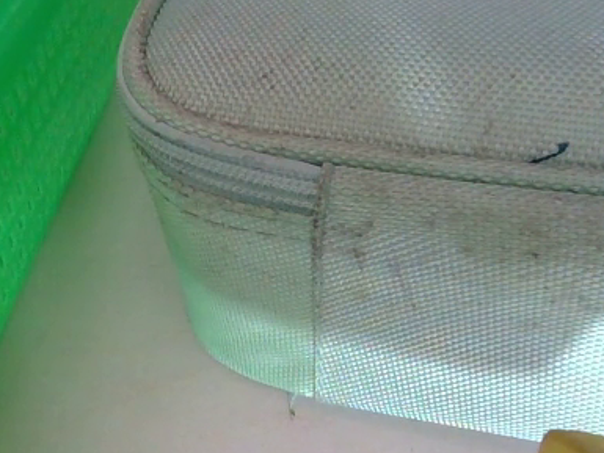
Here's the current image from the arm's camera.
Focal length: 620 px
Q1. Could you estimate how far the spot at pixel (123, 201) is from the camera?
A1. about 22.4 cm

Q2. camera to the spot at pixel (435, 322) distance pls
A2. about 12.8 cm

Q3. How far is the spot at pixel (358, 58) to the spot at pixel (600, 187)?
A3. about 4.9 cm

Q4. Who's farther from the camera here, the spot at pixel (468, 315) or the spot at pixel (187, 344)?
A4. the spot at pixel (187, 344)

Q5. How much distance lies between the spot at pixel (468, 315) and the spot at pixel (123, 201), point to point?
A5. about 14.3 cm

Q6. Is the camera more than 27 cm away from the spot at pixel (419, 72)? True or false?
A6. false

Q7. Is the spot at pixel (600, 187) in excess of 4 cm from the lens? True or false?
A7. true

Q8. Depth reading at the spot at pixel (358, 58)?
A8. about 12.4 cm

